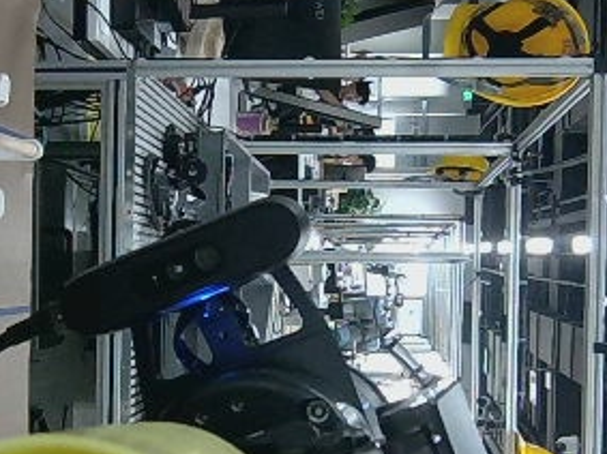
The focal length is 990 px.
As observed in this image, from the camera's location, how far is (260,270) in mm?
323

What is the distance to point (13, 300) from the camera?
1.338 meters

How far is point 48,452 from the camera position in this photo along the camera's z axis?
19.7cm

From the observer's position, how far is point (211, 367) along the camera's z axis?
0.323 meters

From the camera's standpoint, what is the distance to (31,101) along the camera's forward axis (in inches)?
55.31

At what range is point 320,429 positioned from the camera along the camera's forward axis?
29.4 centimetres

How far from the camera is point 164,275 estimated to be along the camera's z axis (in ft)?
1.067

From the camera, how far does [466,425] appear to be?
263mm

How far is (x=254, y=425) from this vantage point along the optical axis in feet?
0.993
